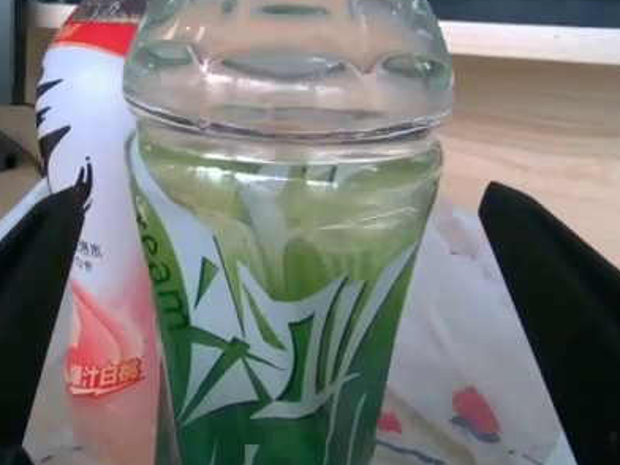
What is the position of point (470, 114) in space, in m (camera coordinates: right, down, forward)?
(0.129, -0.097, 0.441)

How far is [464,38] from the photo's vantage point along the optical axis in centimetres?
33.0

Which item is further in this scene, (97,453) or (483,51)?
(483,51)

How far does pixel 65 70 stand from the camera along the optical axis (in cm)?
14.3

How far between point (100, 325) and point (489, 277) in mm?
192

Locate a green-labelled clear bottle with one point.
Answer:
(282,255)

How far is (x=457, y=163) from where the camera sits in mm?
459

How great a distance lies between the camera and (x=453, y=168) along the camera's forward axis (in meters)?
0.462

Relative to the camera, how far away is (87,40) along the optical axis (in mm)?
143

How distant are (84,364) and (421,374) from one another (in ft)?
0.548

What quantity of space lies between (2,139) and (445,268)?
53.1 centimetres

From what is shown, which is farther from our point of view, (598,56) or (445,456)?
(598,56)

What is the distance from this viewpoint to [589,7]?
5.585 feet

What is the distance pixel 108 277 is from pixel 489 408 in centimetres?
17.7

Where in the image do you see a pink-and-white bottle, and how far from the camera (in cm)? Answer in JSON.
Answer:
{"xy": [100, 255], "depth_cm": 16.6}

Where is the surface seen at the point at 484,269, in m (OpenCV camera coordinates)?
(0.089, 0.019, 0.283)

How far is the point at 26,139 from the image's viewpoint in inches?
22.70

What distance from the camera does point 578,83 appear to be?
410 mm

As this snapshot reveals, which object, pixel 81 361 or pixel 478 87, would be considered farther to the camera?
pixel 478 87
